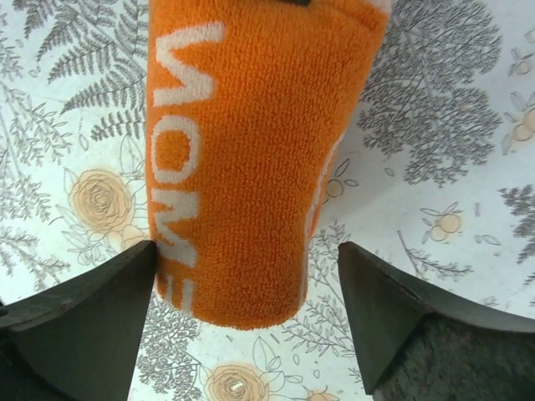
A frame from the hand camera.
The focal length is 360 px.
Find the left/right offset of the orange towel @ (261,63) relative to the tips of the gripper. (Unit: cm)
right by 0.5 centimeters
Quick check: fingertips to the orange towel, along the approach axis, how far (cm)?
approximately 2.5 centimeters
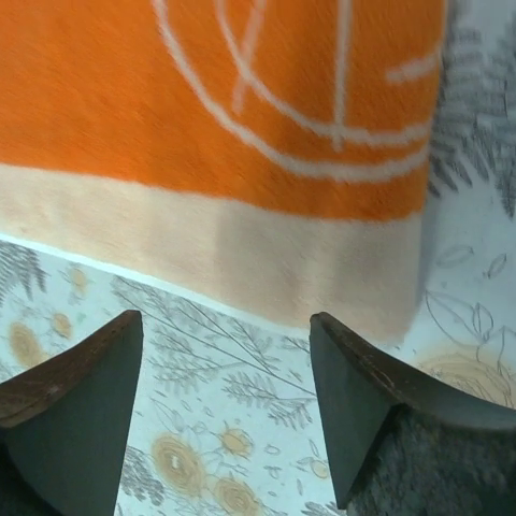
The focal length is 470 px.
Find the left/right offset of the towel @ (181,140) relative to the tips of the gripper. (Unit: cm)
left by 1.9 centimeters
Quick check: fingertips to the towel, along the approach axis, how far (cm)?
approximately 7.8 centimeters
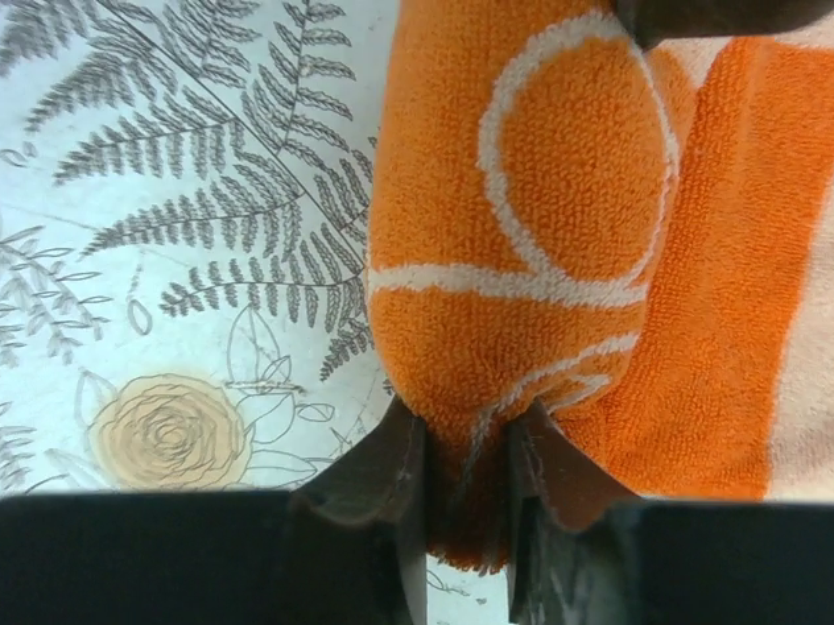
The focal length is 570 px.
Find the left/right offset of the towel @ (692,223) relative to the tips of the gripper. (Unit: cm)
right by 5.8 centimeters
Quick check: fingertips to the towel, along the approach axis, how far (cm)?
approximately 3.5 centimeters
